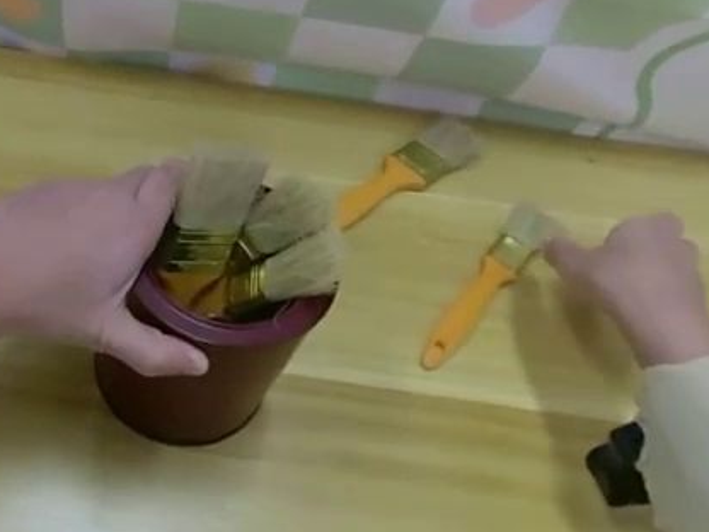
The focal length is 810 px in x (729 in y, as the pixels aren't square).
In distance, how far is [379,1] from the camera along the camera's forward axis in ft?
1.77

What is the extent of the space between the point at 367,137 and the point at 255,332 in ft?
1.02

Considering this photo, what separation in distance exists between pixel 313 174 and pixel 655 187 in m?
0.28

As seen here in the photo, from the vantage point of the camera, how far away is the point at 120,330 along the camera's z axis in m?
0.34

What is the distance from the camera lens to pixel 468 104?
0.70 metres

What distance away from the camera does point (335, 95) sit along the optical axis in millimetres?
667

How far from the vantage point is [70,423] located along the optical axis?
1.468 feet

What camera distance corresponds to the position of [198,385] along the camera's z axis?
43.7 centimetres

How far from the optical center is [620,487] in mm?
479

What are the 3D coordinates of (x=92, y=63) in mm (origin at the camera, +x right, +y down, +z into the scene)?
(-202, -176, 608)

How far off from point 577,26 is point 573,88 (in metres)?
0.07

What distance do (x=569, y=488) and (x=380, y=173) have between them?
0.799 feet

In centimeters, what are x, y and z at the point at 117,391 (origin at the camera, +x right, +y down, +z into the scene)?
(-13.0, 7.9, 45.5)

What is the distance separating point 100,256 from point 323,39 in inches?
12.44

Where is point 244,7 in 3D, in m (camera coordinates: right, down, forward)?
(-0.070, -0.196, 0.542)

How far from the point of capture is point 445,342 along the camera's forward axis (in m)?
0.56

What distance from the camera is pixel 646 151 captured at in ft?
2.45
